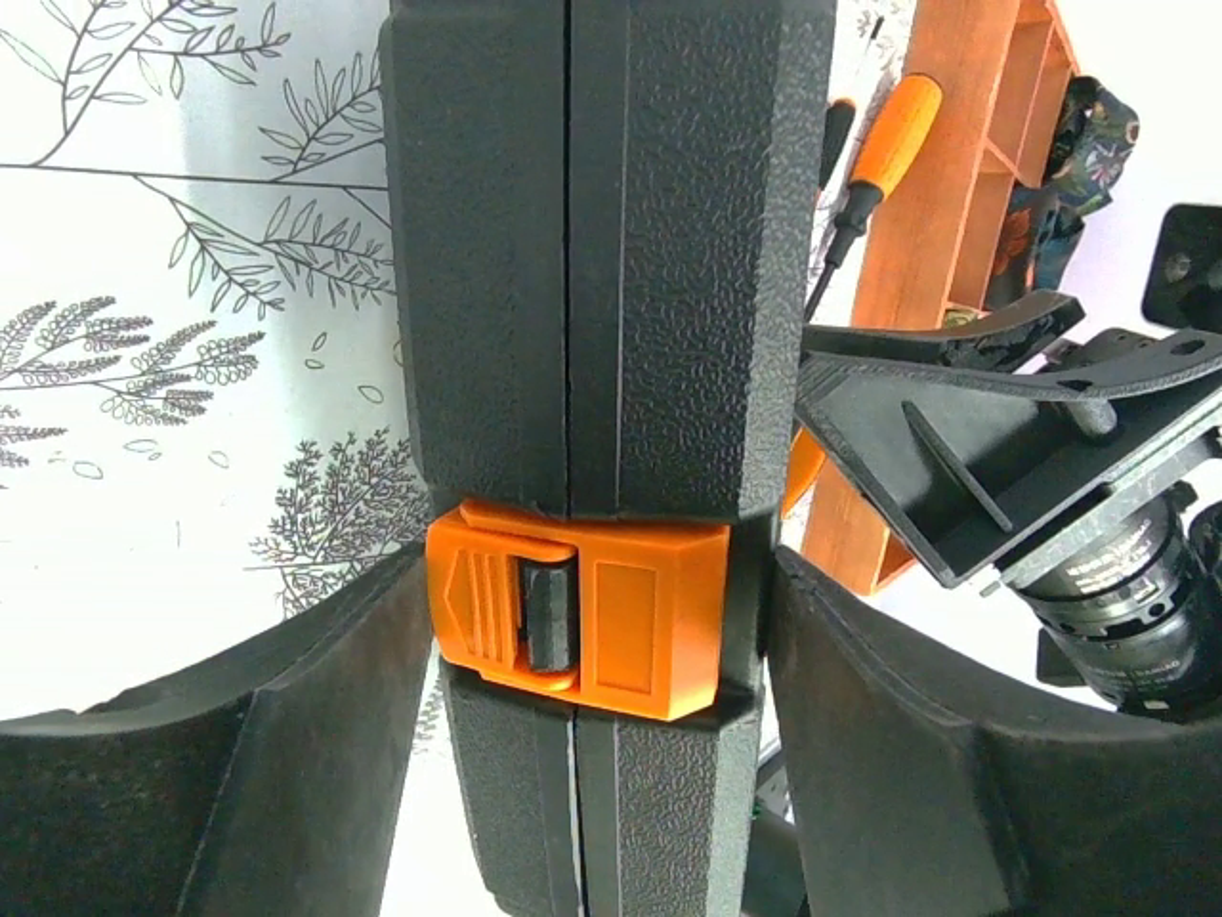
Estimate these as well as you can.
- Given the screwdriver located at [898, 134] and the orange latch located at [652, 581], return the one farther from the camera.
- the screwdriver
